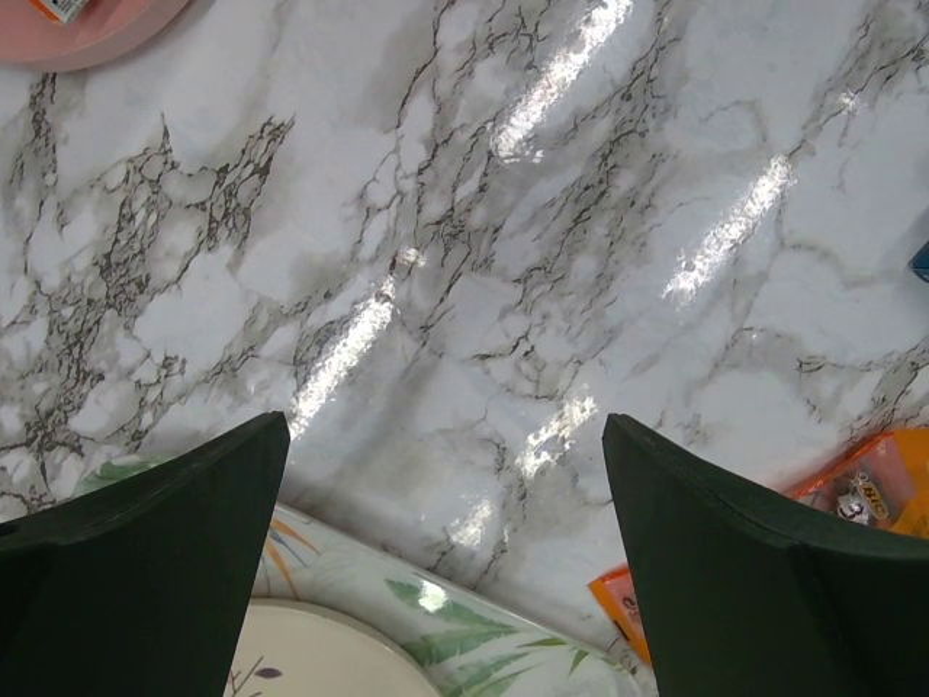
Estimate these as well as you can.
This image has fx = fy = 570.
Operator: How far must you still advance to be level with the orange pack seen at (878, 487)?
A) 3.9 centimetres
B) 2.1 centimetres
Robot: A)
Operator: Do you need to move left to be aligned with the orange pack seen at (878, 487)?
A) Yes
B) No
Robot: B)
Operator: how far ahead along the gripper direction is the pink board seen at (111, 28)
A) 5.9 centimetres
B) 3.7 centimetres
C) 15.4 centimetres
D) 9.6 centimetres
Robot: C)
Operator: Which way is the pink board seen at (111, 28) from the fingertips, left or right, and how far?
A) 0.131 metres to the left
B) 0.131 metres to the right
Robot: A)
